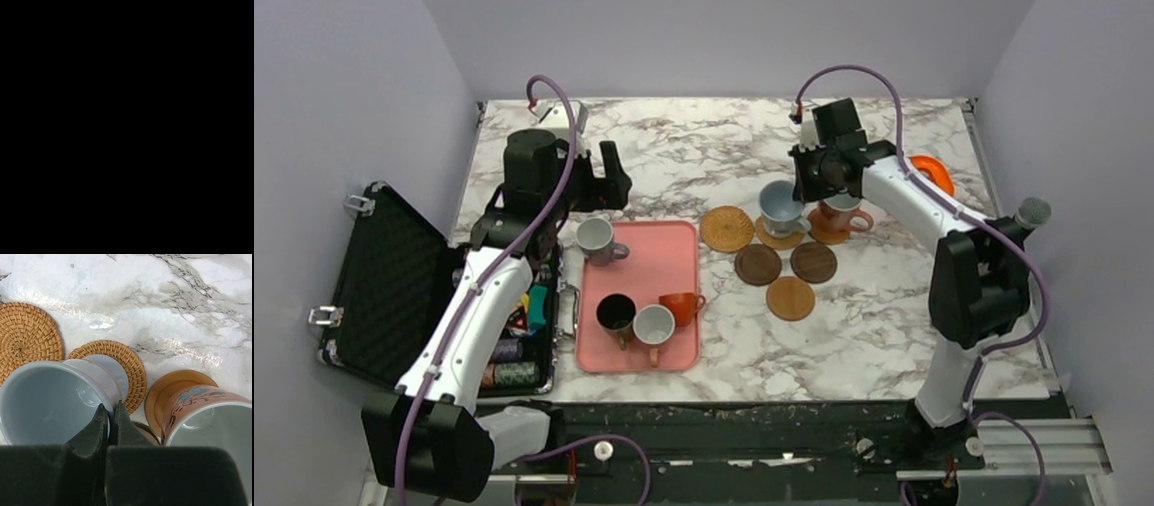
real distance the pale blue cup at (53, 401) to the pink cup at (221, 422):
168 millimetres
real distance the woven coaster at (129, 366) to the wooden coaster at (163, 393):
49 millimetres
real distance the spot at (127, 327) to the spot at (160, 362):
54 millimetres
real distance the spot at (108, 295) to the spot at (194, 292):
91 millimetres
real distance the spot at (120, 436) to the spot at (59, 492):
53 millimetres
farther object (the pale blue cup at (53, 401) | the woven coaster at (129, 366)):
the woven coaster
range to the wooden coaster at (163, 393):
235 millimetres
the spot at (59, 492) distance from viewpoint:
34 millimetres
